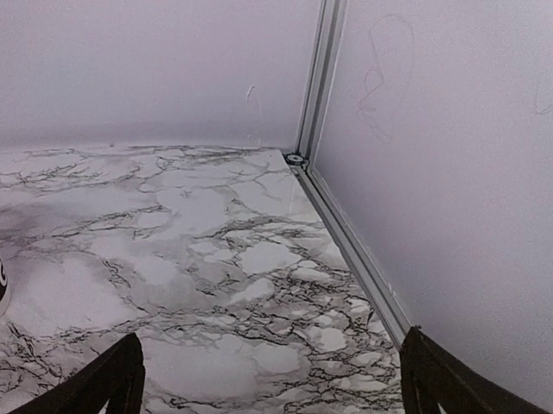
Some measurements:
Looking at this photo, would you say the spot at [244, 34] is nearer to the camera than the spot at [414, 239]?
=> no
Is the spot at [497, 148] at a shallower depth than the spot at [444, 282]?
=> yes
Distance from camera to the spot at [361, 380]: does it exceed 8.3 cm?
=> yes
Measure how far the spot at [414, 239] and the spot at [444, 282] are from each other. Tell me briefly.
=> About 6.1 cm.
Is it the spot at [333, 30] or the spot at [318, 96] that's farther from the camera? Tell me briefly.
=> The spot at [318, 96].
So how far is the spot at [318, 96] from the spot at [244, 34]? Tell me briefly.
=> Somewhere around 15.9 cm.
what's the real distance the spot at [333, 30] to the spot at [497, 148]
Tell me briefly.
=> Around 33.7 cm.
